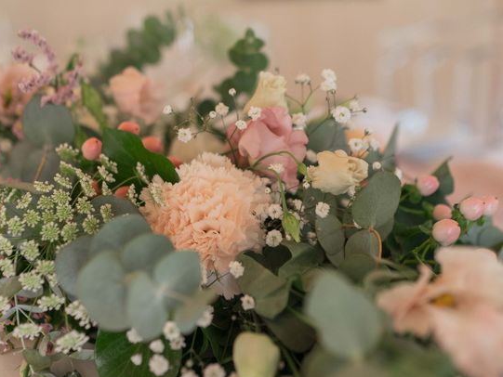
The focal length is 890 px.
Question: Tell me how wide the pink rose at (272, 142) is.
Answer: Approx. 4.3 centimetres

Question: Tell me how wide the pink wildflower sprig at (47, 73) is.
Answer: Approx. 4.3 centimetres

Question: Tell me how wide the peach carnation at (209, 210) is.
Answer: Approx. 6.5 centimetres

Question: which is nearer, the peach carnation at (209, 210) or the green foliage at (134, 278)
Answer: The green foliage

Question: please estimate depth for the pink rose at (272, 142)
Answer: Approx. 51.2 centimetres

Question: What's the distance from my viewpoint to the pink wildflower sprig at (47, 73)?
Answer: Approx. 59.0 centimetres

